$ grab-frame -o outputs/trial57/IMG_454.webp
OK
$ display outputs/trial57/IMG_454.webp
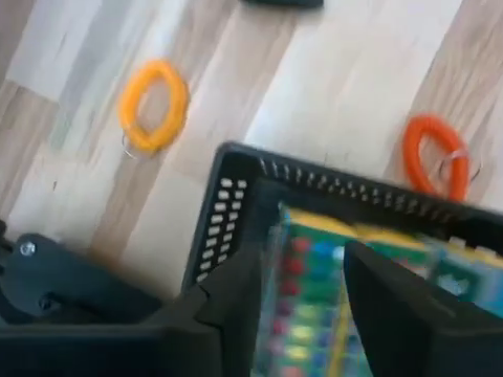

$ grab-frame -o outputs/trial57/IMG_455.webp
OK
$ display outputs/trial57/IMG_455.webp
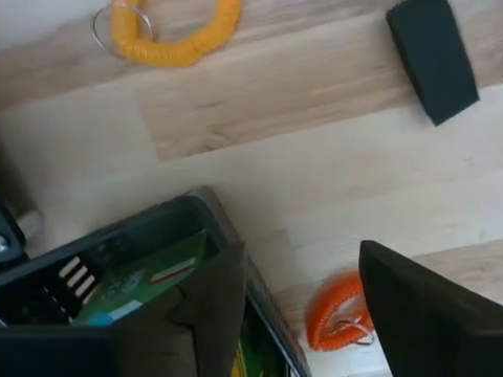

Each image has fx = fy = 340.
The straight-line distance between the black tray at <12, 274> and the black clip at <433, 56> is 193 mm.
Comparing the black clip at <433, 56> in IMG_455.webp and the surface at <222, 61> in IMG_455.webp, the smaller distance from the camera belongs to the black clip at <433, 56> in IMG_455.webp.
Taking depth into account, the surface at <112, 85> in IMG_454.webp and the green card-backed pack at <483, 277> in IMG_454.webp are 239 mm apart.
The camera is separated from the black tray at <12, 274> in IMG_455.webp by 144 mm.
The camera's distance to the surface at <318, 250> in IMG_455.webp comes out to 192 mm.
